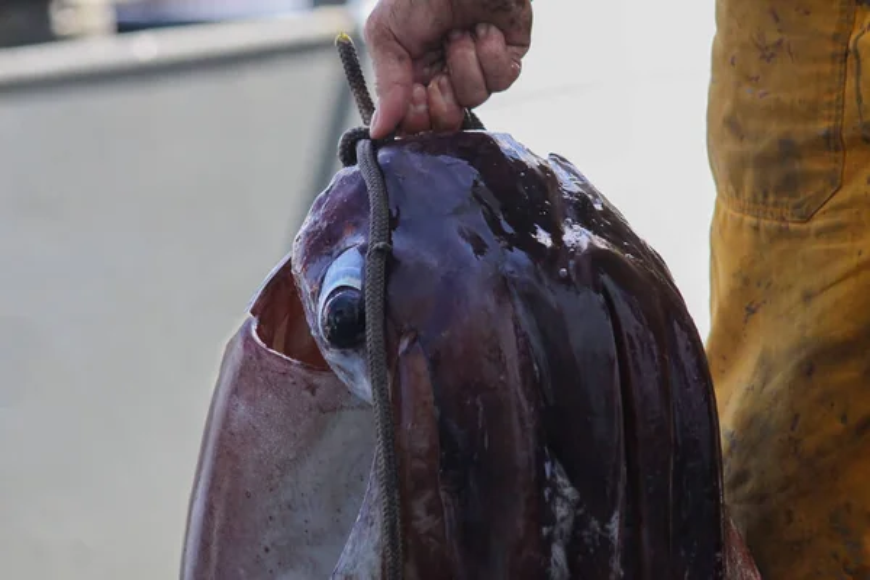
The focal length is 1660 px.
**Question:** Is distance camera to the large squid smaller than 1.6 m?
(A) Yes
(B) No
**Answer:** A

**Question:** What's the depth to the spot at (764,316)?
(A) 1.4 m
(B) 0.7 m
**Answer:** A

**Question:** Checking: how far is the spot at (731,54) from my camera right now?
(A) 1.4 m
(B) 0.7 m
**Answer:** A

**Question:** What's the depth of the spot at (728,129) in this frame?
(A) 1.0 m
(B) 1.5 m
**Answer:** B

